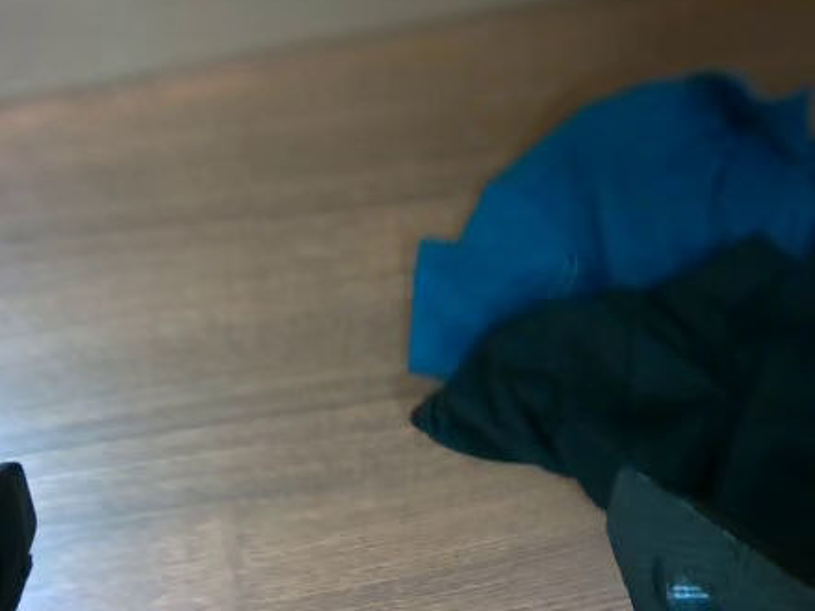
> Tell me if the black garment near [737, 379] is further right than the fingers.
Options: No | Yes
Yes
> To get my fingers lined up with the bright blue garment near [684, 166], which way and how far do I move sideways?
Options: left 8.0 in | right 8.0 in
right 8.0 in
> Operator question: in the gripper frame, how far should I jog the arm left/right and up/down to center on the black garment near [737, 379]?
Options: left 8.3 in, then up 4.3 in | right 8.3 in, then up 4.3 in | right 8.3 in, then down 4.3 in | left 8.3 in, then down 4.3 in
right 8.3 in, then down 4.3 in
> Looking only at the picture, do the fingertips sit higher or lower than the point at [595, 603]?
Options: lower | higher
higher
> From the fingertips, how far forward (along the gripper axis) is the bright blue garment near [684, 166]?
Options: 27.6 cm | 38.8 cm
27.6 cm
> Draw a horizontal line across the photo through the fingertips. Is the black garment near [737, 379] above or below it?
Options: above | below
above
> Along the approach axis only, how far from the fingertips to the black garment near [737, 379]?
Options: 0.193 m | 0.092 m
0.193 m
